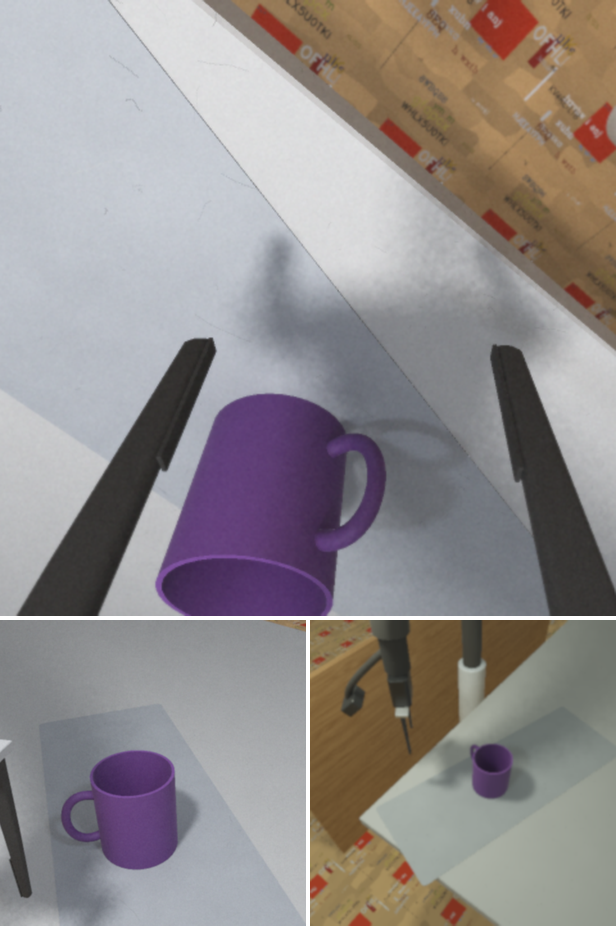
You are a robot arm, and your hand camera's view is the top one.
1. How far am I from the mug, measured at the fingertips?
5.8 in
